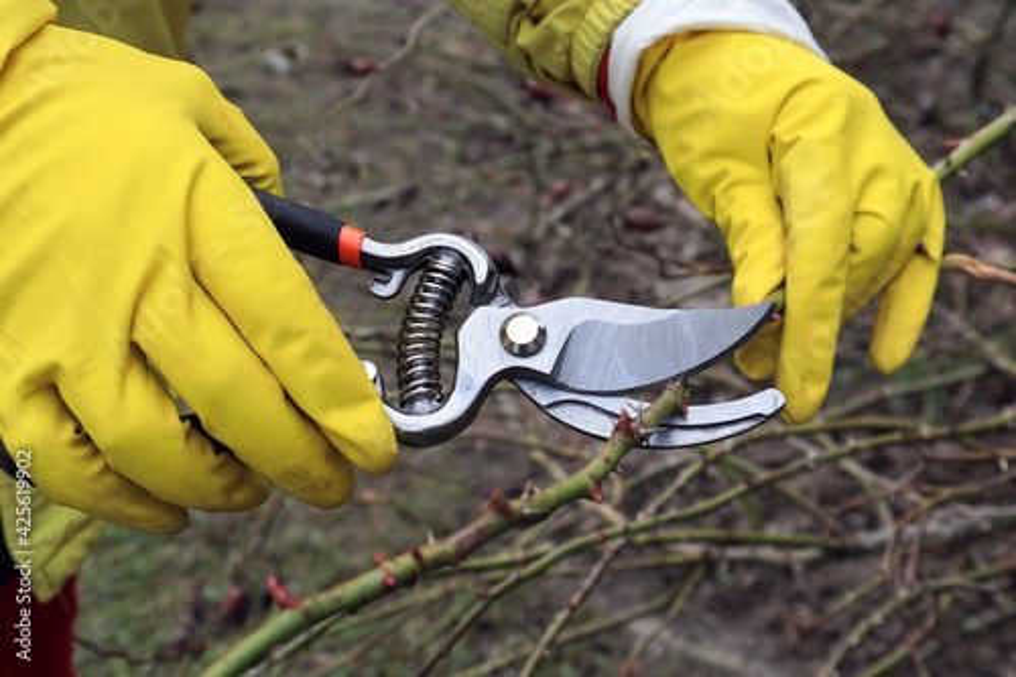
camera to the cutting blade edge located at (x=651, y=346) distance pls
About 37.2 centimeters

